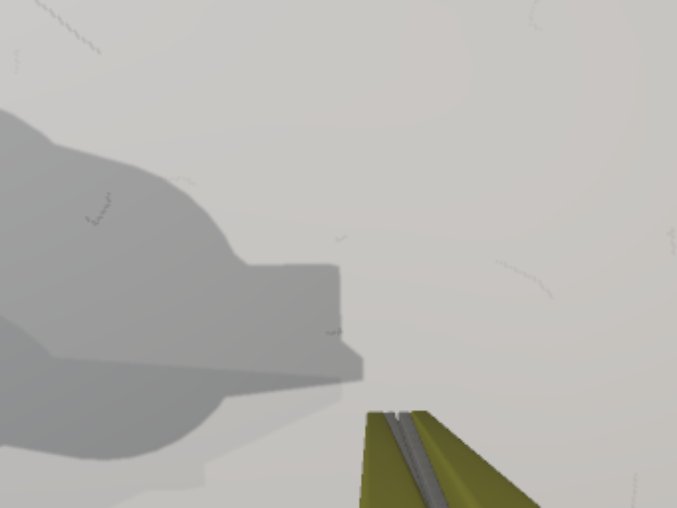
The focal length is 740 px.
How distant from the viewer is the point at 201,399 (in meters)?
0.164

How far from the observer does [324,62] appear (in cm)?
15.2

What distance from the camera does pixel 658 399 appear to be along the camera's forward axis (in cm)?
17.5

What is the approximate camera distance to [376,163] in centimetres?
15.7

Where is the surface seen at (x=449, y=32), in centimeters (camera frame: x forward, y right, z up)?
(15.3, 2.2, 4.5)

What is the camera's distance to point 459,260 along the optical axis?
0.536 feet

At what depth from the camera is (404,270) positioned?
16.3 centimetres

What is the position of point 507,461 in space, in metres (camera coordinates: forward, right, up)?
(0.175, 0.038, -0.047)

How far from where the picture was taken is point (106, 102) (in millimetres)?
149

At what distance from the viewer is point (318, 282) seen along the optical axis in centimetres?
16.1

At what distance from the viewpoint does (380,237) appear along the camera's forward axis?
16.1cm

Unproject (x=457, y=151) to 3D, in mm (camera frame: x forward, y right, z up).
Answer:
(158, 25, 22)
